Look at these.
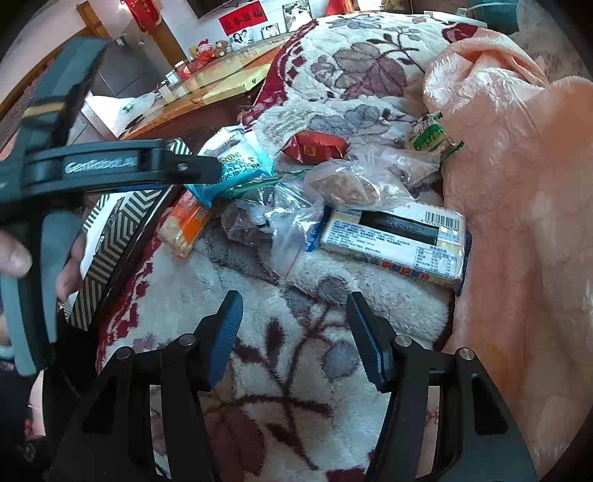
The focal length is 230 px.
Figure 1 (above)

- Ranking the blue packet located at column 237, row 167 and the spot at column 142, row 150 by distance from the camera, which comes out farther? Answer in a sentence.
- The blue packet located at column 237, row 167 is further away.
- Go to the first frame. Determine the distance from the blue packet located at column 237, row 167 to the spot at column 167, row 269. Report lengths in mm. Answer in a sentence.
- It's about 137 millimetres.
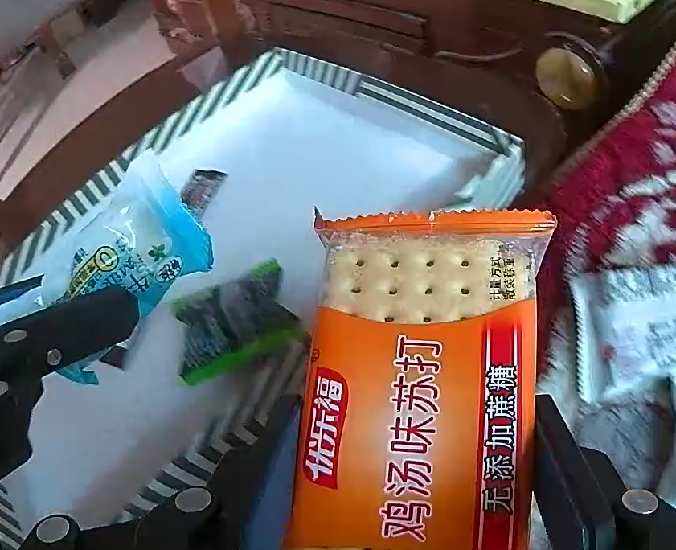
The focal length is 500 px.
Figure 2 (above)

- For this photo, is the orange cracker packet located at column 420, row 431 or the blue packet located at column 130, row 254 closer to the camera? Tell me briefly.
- Going with the orange cracker packet.
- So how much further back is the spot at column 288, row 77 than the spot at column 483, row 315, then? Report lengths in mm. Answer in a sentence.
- The spot at column 288, row 77 sits 254 millimetres further back.
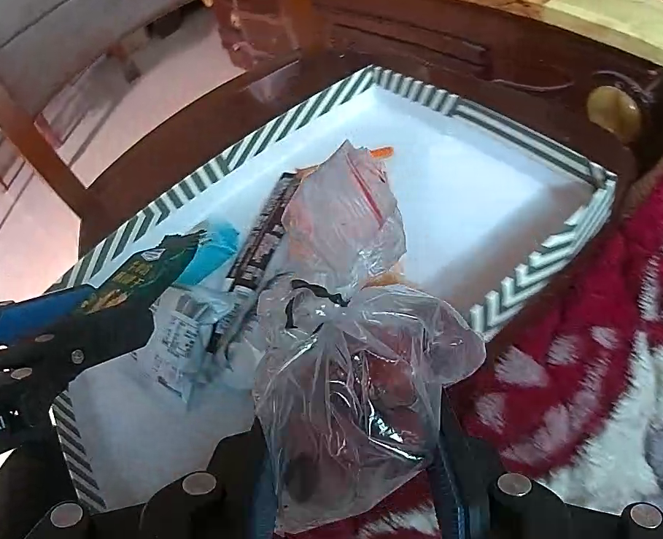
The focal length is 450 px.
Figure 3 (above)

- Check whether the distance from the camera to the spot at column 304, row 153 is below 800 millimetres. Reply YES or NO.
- YES
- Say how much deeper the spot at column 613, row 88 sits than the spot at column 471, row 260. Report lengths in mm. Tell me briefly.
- About 186 millimetres.
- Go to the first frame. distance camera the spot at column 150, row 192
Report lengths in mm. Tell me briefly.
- Approximately 278 millimetres.
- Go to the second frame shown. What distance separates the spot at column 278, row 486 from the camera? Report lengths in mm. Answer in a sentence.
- Its depth is about 92 millimetres.
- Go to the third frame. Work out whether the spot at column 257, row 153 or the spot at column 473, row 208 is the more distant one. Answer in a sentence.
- That's the spot at column 257, row 153.
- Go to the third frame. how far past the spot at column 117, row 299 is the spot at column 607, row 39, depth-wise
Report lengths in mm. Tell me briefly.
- Approximately 205 millimetres.
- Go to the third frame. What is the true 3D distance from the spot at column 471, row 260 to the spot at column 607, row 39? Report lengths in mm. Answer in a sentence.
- It comes to 355 millimetres.
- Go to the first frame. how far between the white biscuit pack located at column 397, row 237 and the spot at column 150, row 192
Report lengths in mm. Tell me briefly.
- Roughly 314 millimetres in a straight line.
